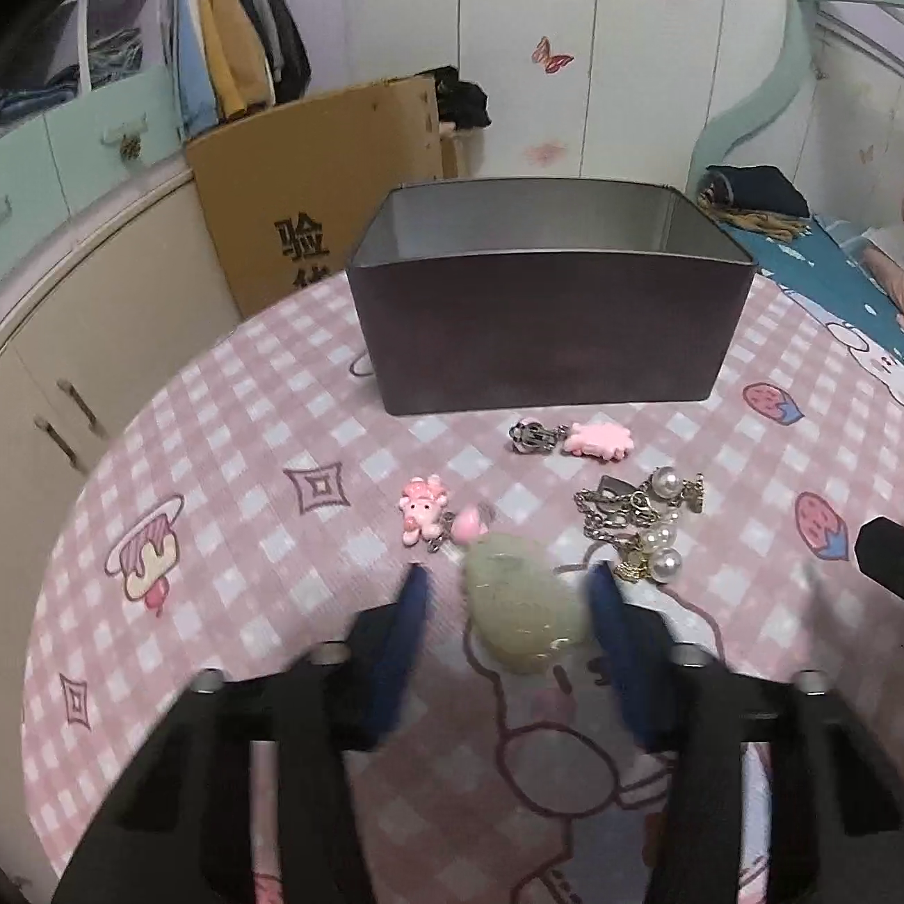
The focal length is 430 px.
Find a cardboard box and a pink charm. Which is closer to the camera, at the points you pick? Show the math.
Cardboard box: at (293, 180), depth ≈ 56.7 cm
Pink charm: at (601, 441), depth ≈ 15.3 cm
Comparison: 15.3 < 56.7
Closer to the camera: pink charm
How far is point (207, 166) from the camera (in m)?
0.501
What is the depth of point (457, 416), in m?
0.170
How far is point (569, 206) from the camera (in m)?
0.187
